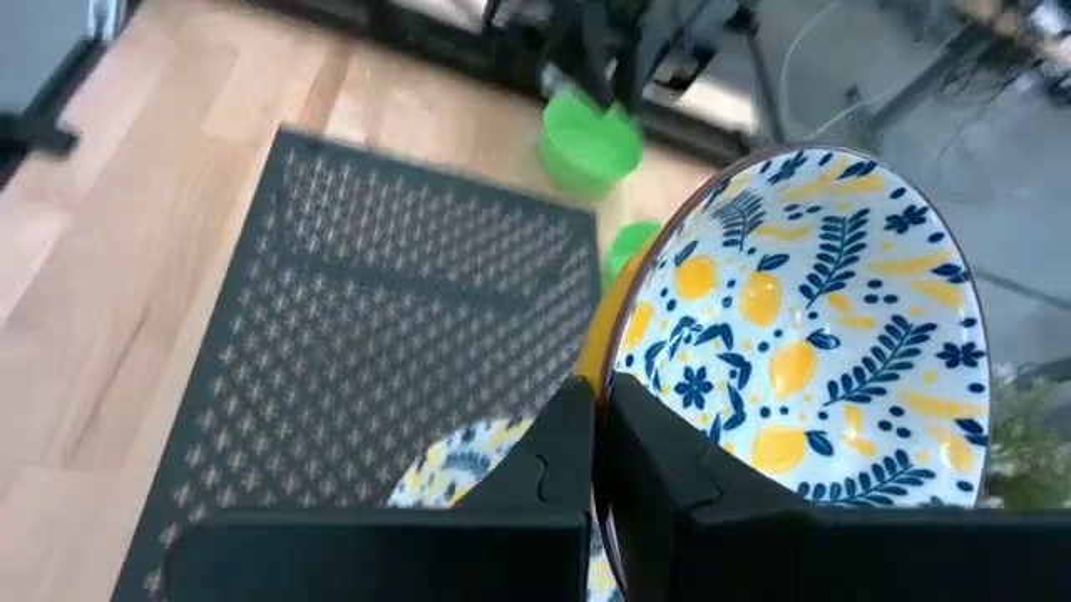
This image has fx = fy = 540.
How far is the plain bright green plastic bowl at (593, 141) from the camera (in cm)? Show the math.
True span ≈ 10.8 cm
Edges: (544, 130), (636, 165)
Span in the image = √((636 - 544)² + (165 - 130)²) = 98 px
Depth = focal length × true span / span in the image = 540 × 10.8 / 98 = 59.5 cm
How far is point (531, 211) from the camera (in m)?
0.365
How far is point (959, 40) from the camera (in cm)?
233.5
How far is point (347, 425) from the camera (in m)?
0.259
